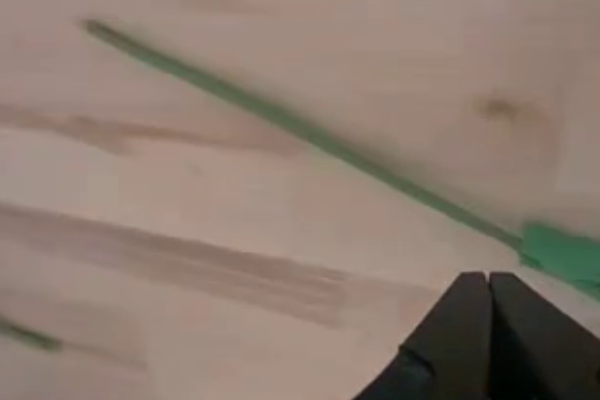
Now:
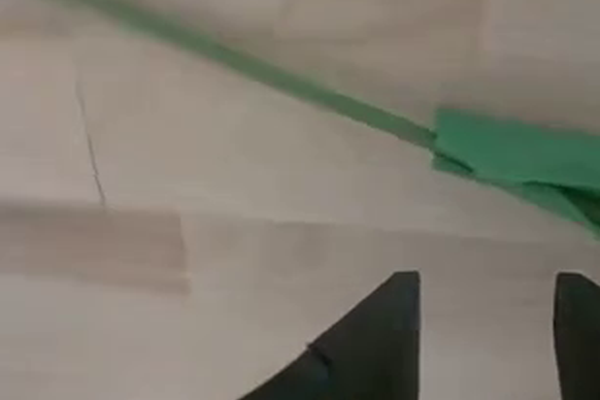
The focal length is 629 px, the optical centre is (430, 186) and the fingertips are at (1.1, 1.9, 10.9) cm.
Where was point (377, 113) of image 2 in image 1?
[484, 222]
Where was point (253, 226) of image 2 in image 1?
[391, 286]
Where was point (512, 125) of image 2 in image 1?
[575, 238]
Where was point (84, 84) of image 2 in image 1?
[295, 184]
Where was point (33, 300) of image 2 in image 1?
[236, 320]
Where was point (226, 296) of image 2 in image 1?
[366, 333]
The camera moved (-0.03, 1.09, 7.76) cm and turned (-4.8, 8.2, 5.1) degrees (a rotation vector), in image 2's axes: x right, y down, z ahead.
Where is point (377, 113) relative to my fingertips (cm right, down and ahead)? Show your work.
Match in image 1: (484, 222)
Lens distortion: small
Without the rotation = (484, 222) rotated by (4.8, -8.2, -5.1) degrees = (394, 168)
Disparity in y = 168 − 113 = 55 px
Pixels from centre = 168 − 186 = -18 px
Depth = (focal length × move down − pixels from centre × move ahead) / disparity = (629 × 1.09 − (-18) × 7.76) / 55 = (685.61 − (-139.68)) / 55 = 825.29 / 55 = 15.0 cm
Right of the camera = (x − centre x) × depth / focal length = (377 − 430) × 15.0 / 629 = -1.3 cm
Down from the camera = (y − centre y) × depth / focal length = (113 − 186) × 15.0 / 629 = -1.7 cm
From the fingertips = (right, down, depth) − fingertips = (-1.3, -1.7, 15.0) − (1.1, 1.9, 10.9) = (-2.4, -3.6, 4.1) cm
Is that point where the fingertips would close? no
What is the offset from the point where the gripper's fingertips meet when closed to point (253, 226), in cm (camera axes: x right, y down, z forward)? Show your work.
Match in image 1: (391, 286)
Lens distortion: small
Without the rotation = (391, 286) rotated by (4.8, -8.2, -5.1) degrees = (307, 241)
Disparity in x = 307 − 253 = 54 px
Pixels from centre = 307 − 430 = -123 px
Depth = (focal length × move right − pixels from centre × move ahead) / disparity = (629 × (-0.03) − (-123) × 7.76) / 54 = (-18.87 − (-954.48)) / 54 = 935.61 / 54 = 17.3 cm
Right of the camera = (x − centre x) × depth / focal length = (253 − 430) × 17.3 / 629 = -4.9 cm
Down from the camera = (y − centre y) × depth / focal length = (226 − 186) × 17.3 / 629 = 1.1 cm
From the fingertips = (right, down, depth) − fingertips = (-4.9, 1.1, 17.3) − (1.1, 1.9, 10.9) = (-6.0, -0.8, 6.4) cm
Is that point where the fingertips would close? no
